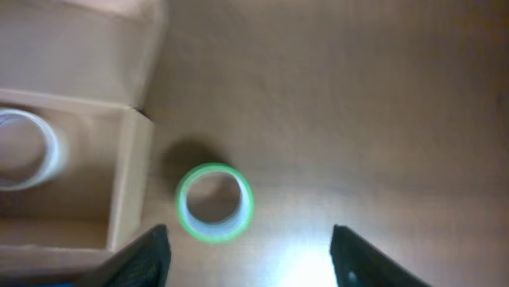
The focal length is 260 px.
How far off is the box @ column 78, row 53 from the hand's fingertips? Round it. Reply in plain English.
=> The box @ column 78, row 53 lies roughly 10 in from the fingertips.
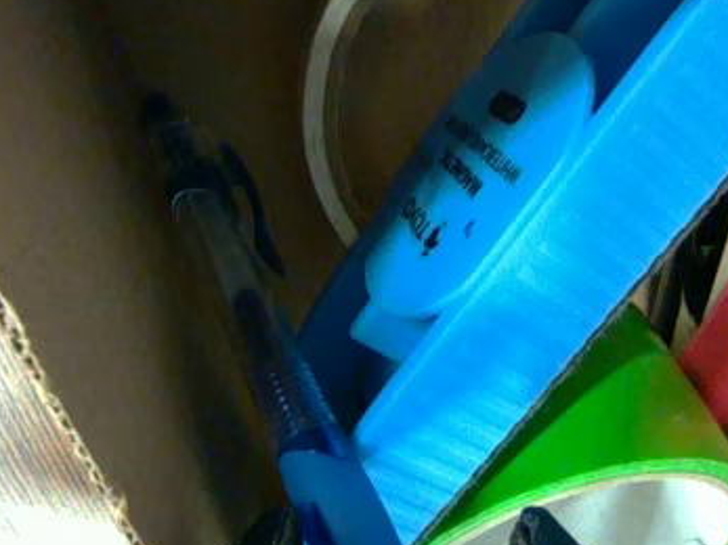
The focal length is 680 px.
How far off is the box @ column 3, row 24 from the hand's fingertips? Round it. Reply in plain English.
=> The box @ column 3, row 24 lies roughly 3 in from the fingertips.
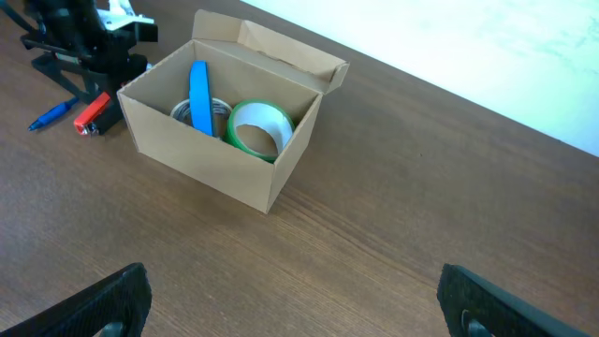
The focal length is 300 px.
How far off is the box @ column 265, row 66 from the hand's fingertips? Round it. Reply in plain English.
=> The box @ column 265, row 66 lies roughly 14 in from the fingertips.
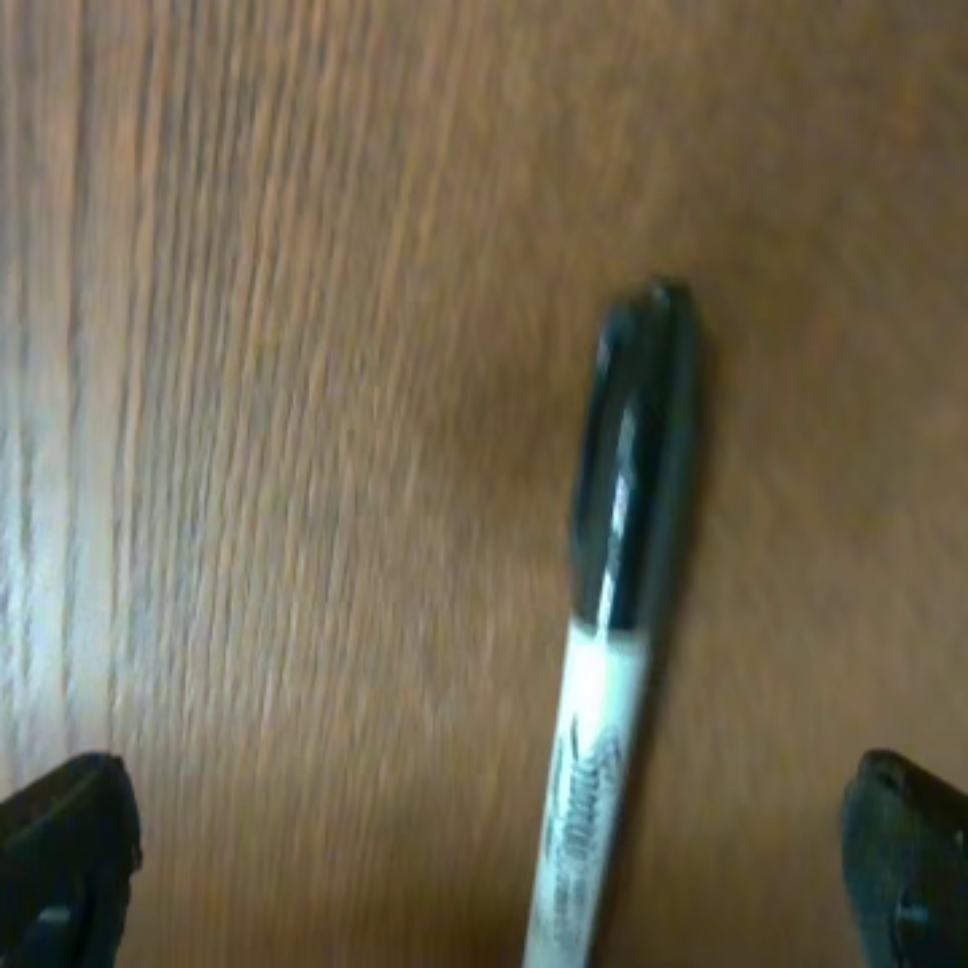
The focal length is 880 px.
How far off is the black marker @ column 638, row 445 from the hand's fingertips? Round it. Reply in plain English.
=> The black marker @ column 638, row 445 lies roughly 2 in from the fingertips.
